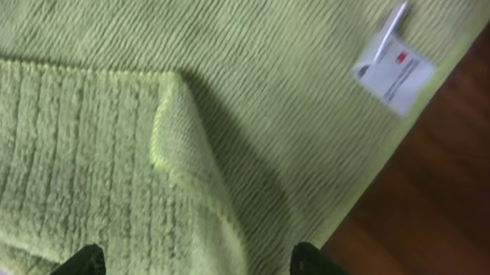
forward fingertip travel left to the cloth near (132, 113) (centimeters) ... 6.0
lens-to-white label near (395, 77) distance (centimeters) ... 13.0
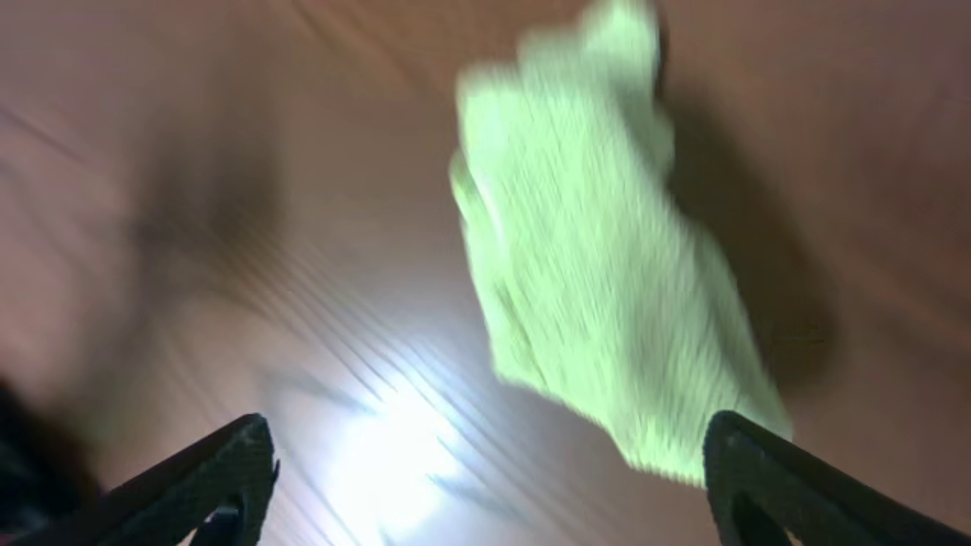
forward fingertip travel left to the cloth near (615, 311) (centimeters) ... 9.7
